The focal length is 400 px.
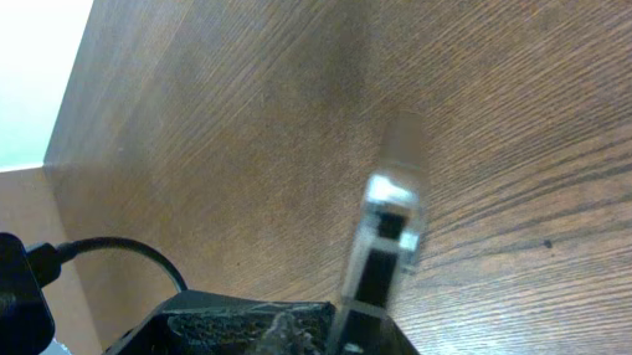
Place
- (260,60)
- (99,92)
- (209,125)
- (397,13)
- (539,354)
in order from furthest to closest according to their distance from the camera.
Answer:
(99,92) > (209,125) > (260,60) > (397,13) > (539,354)

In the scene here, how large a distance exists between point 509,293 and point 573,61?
10.7 centimetres

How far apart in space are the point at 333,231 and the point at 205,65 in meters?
0.18

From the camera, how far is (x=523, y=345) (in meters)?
0.18

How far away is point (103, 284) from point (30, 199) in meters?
0.27

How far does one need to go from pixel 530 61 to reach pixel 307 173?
0.15 m

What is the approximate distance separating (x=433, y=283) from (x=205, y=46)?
10.20 inches

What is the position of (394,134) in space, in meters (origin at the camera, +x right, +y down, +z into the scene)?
(0.043, -0.023, 0.220)

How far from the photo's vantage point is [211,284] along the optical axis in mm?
395

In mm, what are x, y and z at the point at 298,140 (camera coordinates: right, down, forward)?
(-11, -25, 276)

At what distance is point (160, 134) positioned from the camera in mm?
424

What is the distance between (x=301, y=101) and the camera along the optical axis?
0.27 metres

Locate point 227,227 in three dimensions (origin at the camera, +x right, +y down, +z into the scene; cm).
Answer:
(-7.7, 4.4, 35.8)

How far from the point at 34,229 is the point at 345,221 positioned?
74.3 cm

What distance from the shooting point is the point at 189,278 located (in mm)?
429

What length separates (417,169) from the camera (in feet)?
0.70

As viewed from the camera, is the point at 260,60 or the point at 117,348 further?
the point at 260,60

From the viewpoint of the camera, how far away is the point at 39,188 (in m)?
0.79

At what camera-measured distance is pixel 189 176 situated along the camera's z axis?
39.4 centimetres

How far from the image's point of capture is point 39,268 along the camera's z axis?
14.6cm

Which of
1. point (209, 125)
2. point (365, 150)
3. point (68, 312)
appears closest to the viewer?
point (365, 150)

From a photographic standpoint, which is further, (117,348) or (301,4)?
(301,4)

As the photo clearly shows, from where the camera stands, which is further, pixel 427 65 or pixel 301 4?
pixel 301 4
